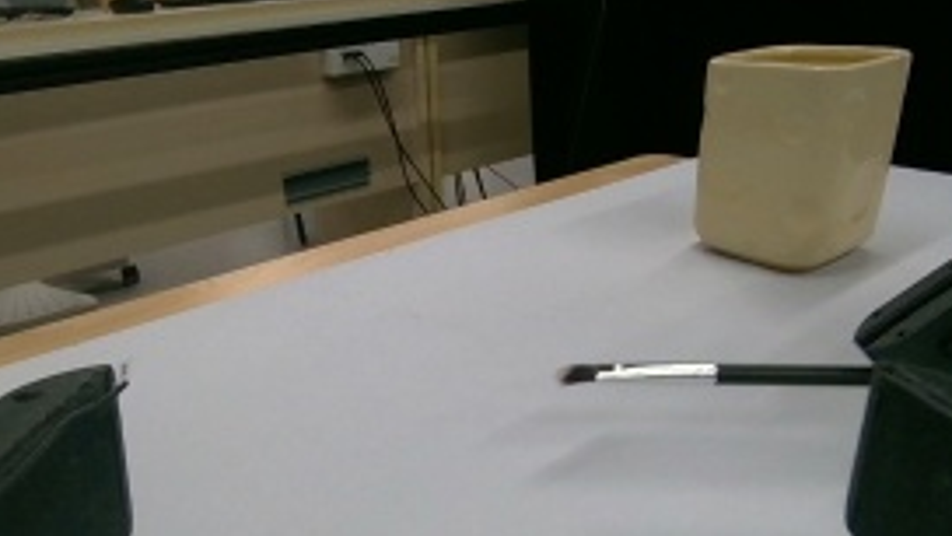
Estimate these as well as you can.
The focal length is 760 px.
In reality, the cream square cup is 101 millimeters wide.
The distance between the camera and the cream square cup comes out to 382 millimeters.
